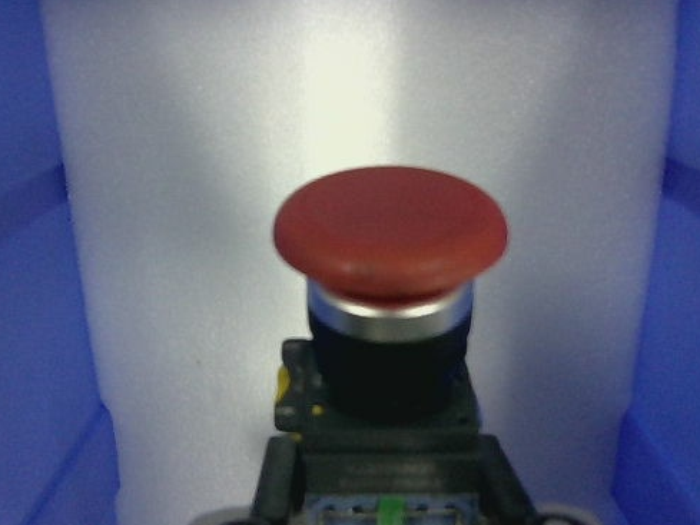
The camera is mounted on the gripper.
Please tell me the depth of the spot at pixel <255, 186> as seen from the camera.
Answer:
0.196 m.
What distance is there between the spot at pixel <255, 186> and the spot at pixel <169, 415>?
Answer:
0.085 m.
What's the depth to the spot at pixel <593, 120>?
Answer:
0.189 m.
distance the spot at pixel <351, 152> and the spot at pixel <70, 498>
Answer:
0.131 m.
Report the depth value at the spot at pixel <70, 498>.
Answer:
0.197 m.
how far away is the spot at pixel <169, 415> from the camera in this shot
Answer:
0.224 m.
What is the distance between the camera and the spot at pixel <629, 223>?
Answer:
0.199 m.
